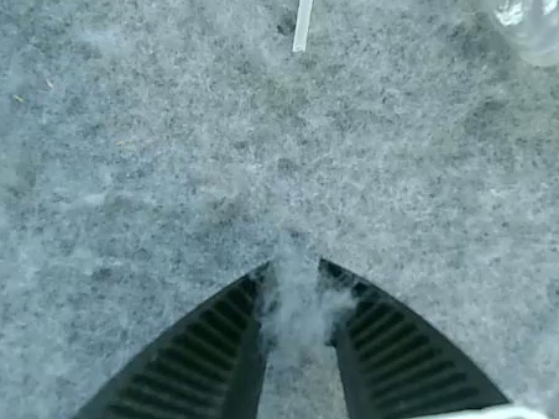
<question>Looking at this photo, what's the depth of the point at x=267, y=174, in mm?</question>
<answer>136 millimeters, roughly.</answer>
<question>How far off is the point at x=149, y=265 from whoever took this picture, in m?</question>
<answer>Depth: 0.14 meters.</answer>
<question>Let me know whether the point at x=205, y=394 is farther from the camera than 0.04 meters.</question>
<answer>Yep.</answer>
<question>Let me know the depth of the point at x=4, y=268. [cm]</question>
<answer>The point at x=4, y=268 sits about 15 centimeters away.</answer>
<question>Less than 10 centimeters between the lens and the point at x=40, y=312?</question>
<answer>Nope.</answer>
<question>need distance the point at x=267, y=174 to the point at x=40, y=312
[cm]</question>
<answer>7 centimeters</answer>
